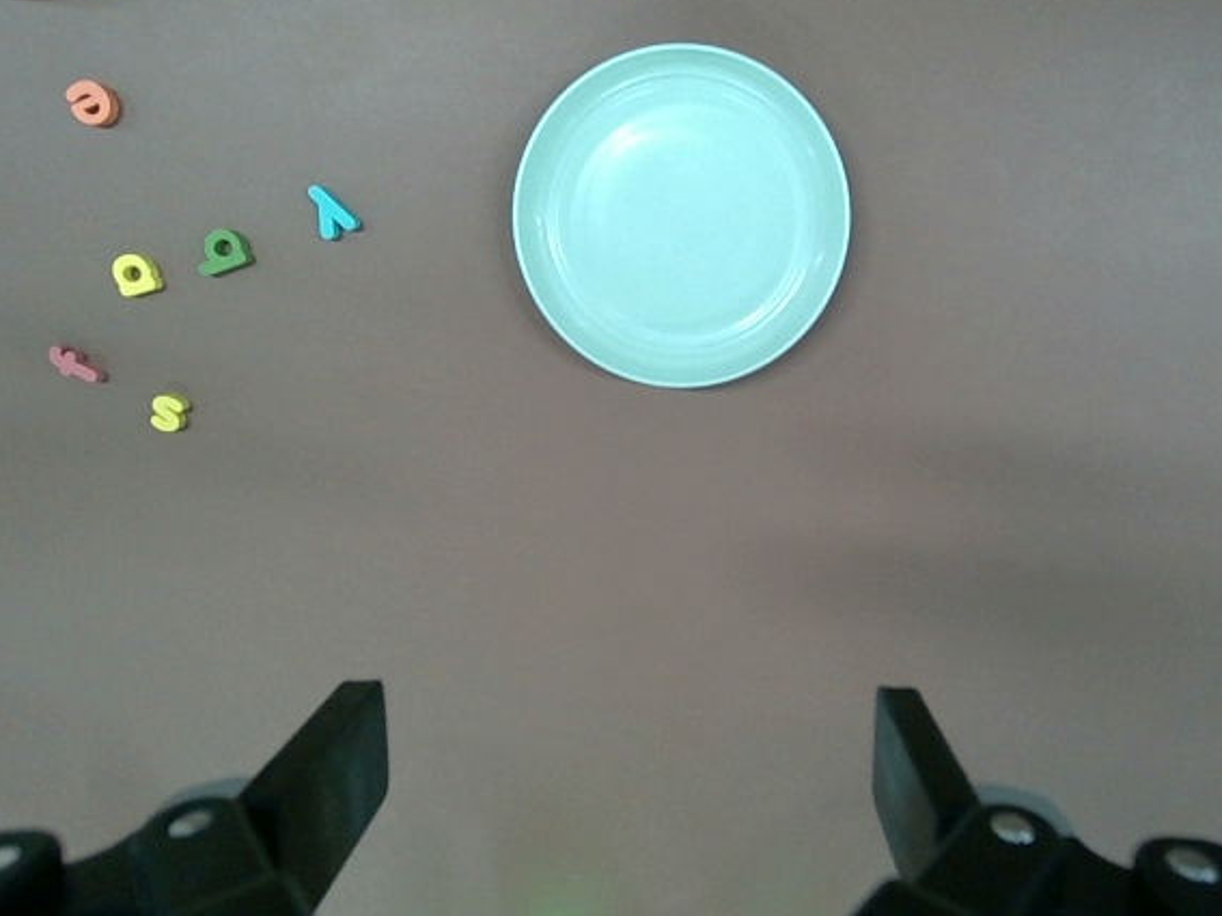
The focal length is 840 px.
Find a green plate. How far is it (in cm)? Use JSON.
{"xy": [682, 214], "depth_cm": 50.9}
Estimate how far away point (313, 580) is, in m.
0.580
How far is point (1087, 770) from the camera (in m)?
0.594
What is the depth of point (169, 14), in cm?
49.7
